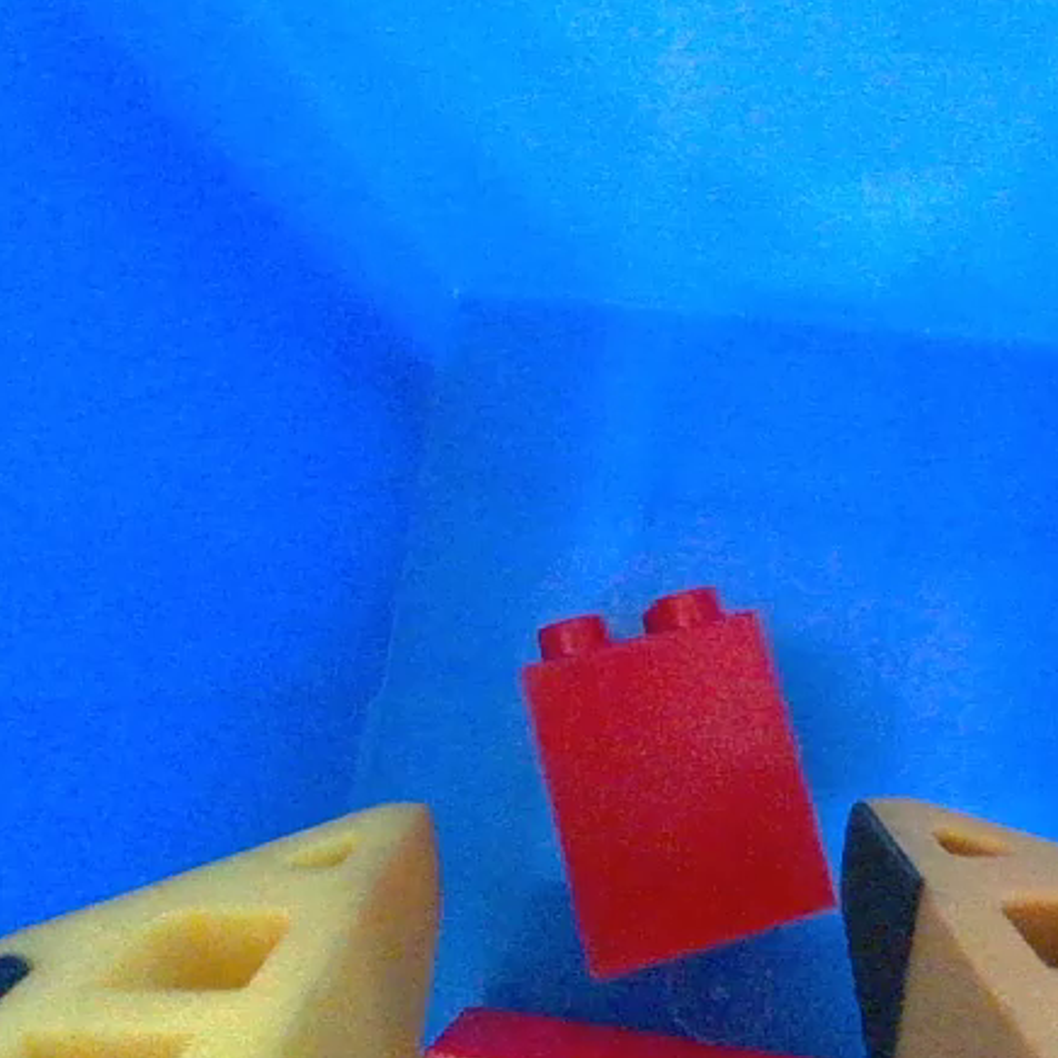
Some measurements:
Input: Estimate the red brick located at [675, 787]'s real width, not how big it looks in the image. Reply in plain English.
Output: 0.033 m or so.
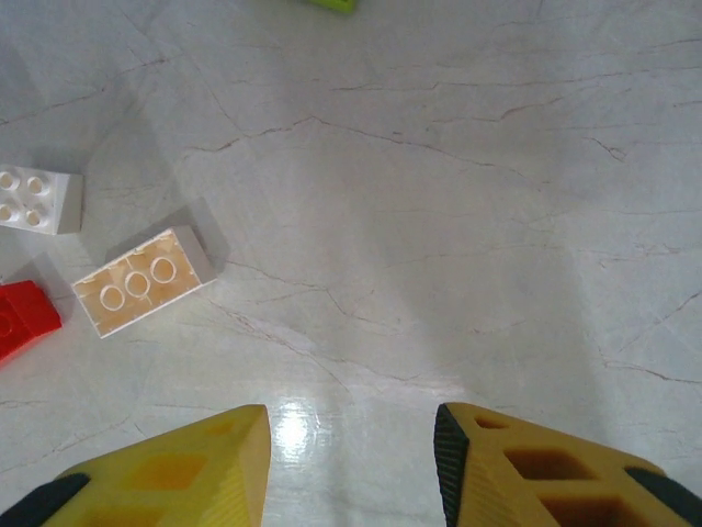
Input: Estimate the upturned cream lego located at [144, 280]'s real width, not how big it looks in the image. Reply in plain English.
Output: 0.031 m or so.
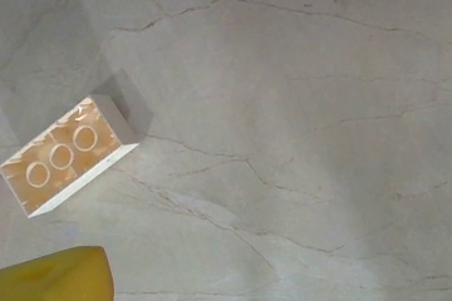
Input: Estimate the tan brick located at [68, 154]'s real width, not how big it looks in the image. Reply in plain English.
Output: 0.035 m or so.
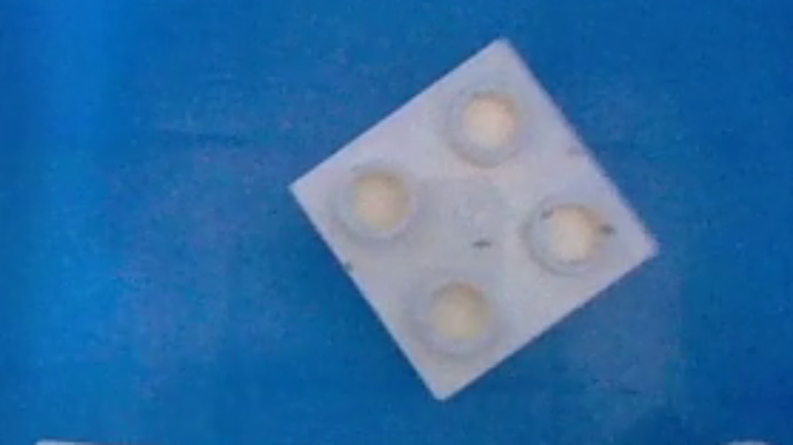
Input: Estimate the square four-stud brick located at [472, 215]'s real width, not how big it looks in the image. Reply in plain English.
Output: 0.032 m or so.
